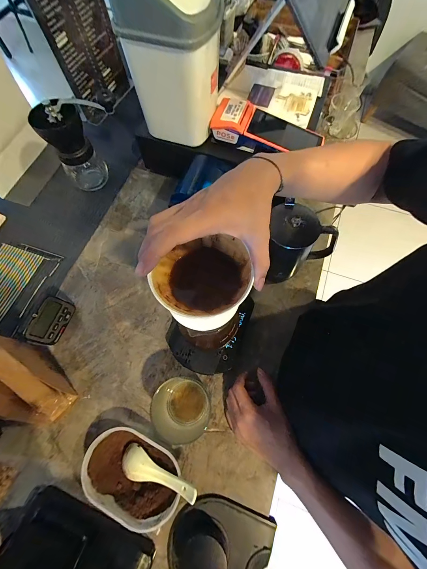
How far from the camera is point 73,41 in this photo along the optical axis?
551 mm

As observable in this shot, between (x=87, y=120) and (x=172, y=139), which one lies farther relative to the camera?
(x=87, y=120)

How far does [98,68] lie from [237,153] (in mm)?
477

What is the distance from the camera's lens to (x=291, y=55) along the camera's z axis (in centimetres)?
59.8

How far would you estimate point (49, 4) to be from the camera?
0.48m

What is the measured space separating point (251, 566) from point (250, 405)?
8.10 inches

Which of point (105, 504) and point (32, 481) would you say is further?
point (32, 481)

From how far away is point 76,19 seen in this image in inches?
21.06

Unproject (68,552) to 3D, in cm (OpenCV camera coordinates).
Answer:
(-19.4, 35.8, 31.9)

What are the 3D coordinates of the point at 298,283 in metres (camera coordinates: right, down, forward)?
(0.173, -0.003, 0.486)

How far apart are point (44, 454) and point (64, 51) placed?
816 millimetres

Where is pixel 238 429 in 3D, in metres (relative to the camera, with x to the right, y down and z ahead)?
(0.039, 0.224, 0.367)

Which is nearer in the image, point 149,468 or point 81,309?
point 149,468

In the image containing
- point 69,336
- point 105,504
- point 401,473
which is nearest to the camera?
point 401,473

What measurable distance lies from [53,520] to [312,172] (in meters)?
0.59

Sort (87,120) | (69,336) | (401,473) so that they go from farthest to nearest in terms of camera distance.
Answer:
(87,120)
(69,336)
(401,473)

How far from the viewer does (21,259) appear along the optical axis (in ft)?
1.56

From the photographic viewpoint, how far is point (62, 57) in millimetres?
535

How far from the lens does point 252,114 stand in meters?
0.46

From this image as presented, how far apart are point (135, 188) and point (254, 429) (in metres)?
0.56

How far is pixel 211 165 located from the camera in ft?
1.57

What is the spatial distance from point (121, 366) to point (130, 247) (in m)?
0.25

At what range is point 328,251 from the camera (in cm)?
45.9
